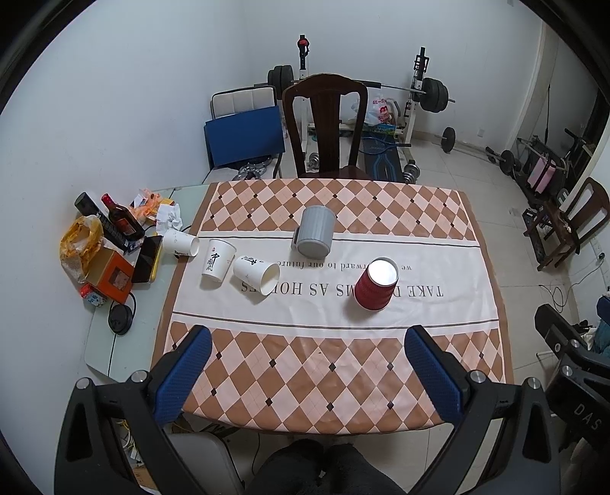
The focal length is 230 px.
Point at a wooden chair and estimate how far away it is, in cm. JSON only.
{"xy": [326, 126], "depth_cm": 99.7}
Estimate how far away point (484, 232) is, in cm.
141.2
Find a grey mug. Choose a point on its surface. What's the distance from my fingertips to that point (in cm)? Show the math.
Where the fingertips would meet: pixel (305, 318), depth ≈ 13.1 cm
Grey mug: pixel (316, 236), depth ≈ 48.8 cm
Ahead = object depth − fingertip depth = 48.8 − 13.1 = 35.7 cm
Right of the fingertips ≈ 2.1 cm
Down from the fingertips ≈ -7.9 cm
Straight-line distance = √(ahead² + right² + down²) = √(35.7² + 2.1² + (-7.9)²) = 36.6 cm
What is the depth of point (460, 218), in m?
0.59
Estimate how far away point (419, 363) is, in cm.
9.4
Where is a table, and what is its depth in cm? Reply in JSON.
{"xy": [324, 380], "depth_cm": 40.2}
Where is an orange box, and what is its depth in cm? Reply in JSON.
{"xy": [111, 274], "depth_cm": 44.3}
